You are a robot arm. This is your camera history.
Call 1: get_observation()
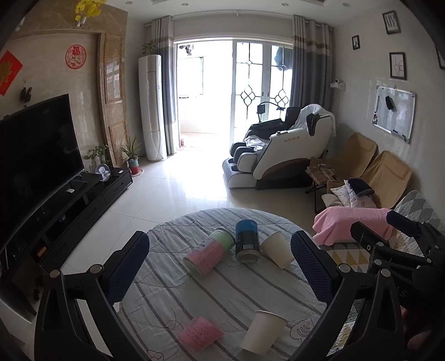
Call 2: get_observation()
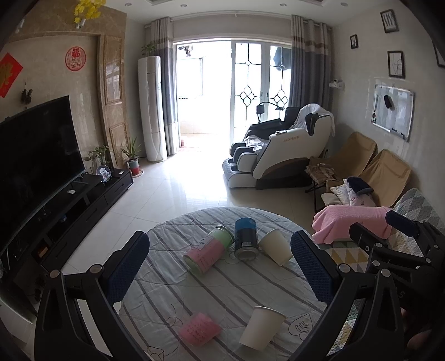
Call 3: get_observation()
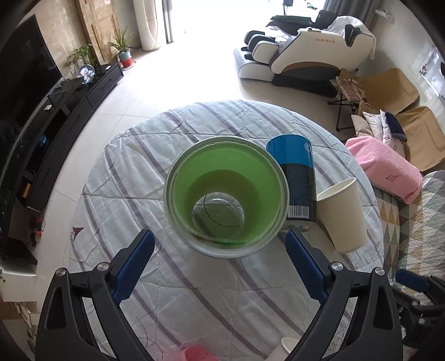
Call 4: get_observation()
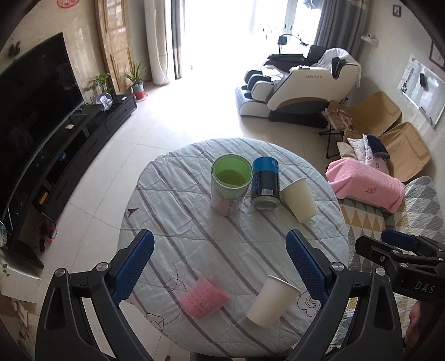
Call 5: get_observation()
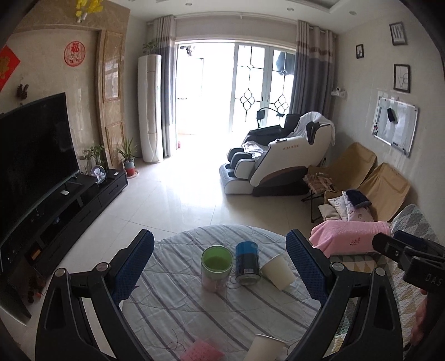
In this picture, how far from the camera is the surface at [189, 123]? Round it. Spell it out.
three hundred forty-six centimetres

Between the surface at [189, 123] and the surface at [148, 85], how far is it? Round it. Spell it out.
one hundred forty-six centimetres

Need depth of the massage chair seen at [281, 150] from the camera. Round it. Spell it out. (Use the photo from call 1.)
one hundred seventy centimetres

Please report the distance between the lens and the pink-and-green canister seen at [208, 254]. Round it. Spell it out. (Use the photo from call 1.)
thirty-eight centimetres

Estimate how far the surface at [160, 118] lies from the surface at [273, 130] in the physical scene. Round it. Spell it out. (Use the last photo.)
one hundred seventy-seven centimetres

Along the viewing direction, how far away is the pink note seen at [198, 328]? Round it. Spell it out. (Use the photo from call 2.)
twenty-three centimetres

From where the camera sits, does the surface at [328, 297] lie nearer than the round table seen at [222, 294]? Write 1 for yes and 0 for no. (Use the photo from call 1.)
1

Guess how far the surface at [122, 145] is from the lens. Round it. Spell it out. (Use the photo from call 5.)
two hundred fifteen centimetres

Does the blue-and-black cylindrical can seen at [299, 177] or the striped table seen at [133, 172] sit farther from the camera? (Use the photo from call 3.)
the striped table

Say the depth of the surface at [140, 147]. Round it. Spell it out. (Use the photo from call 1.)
two hundred seventy-four centimetres

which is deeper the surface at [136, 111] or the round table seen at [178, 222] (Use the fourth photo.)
the surface at [136, 111]

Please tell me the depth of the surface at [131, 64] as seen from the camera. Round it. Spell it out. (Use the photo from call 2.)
one hundred ninety-two centimetres

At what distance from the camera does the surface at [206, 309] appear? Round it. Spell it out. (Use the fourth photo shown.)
twenty-two centimetres

